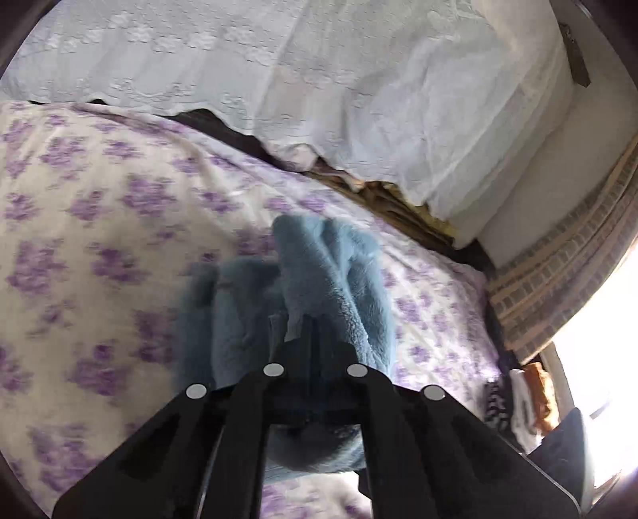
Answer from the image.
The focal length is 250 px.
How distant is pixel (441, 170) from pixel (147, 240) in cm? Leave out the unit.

59.4

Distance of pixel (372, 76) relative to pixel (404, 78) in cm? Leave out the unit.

6.7

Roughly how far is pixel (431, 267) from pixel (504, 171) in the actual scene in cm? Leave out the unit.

51.7

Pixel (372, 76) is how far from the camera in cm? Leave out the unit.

35.6

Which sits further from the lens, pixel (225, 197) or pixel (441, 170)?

pixel (441, 170)

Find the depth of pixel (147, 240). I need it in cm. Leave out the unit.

20.8

